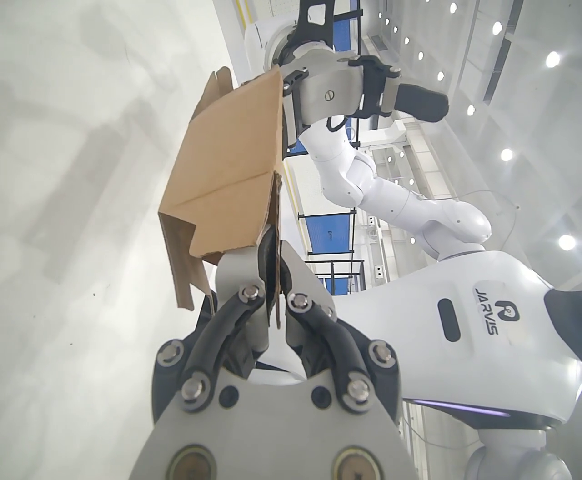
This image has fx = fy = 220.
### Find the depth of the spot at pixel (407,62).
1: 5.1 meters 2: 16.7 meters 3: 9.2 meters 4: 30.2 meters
1

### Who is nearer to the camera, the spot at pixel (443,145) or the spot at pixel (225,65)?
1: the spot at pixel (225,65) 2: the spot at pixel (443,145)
1

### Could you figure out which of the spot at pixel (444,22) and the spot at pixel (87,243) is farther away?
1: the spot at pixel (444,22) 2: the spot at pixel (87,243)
1

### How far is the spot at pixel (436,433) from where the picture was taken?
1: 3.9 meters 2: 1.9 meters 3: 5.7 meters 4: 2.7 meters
1

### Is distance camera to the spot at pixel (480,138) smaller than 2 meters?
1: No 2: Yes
1

